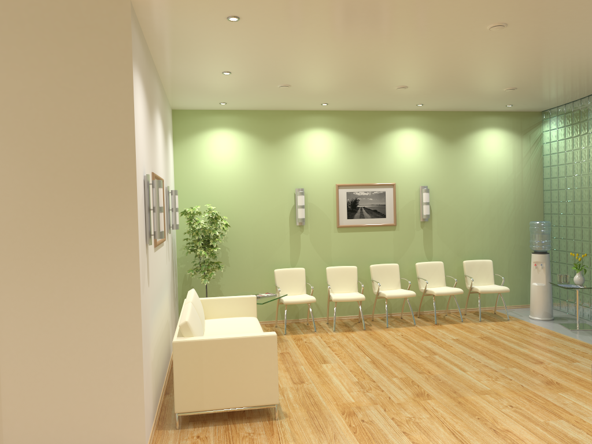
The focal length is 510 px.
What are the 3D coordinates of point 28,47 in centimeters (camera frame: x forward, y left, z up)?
(360, 188, 123)

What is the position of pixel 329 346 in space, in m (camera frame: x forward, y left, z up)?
(6.68, -0.43, -1.62)

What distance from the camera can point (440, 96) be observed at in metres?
7.30

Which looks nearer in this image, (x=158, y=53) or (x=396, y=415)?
(x=396, y=415)

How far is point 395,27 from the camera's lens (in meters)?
4.43

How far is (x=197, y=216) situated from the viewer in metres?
7.84

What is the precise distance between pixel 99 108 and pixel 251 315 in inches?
133

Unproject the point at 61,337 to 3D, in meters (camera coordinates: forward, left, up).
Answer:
(3.68, 1.68, -0.83)

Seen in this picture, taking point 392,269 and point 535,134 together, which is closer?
point 392,269

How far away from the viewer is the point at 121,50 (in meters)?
3.70

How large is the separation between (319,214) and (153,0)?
4881 mm

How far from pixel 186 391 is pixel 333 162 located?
482cm

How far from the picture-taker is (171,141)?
24.4 ft

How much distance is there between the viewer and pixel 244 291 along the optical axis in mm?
7990

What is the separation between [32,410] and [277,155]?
5.23m

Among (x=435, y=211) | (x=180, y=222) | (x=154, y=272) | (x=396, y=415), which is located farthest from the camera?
(x=435, y=211)

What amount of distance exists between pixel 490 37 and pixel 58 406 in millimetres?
4771

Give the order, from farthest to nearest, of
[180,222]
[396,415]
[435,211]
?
[435,211] → [180,222] → [396,415]

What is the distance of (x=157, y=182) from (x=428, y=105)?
16.9 feet

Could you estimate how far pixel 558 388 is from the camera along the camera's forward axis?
496cm

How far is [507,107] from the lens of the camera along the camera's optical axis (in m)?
8.28

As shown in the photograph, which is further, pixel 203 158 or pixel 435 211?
pixel 435 211

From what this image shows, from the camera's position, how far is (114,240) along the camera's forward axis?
147 inches
